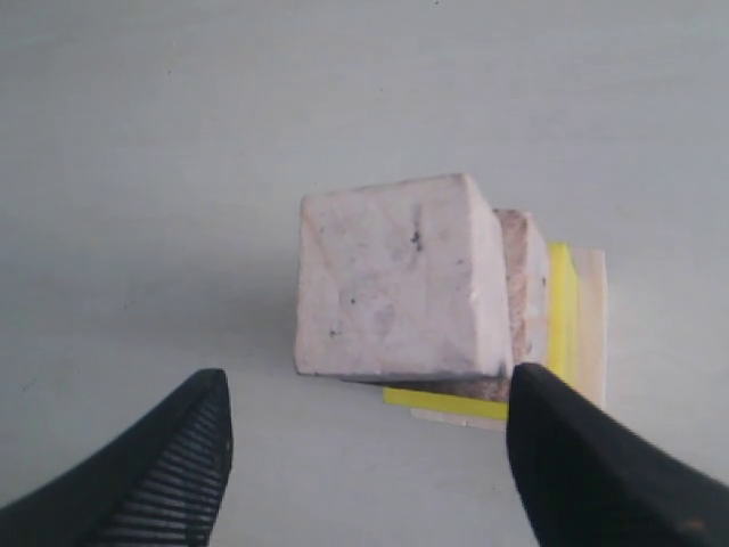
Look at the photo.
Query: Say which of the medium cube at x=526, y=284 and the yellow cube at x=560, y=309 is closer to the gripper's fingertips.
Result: The medium cube
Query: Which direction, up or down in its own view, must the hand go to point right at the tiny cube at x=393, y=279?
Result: Up
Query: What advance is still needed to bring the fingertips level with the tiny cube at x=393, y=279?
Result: 0.5 centimetres
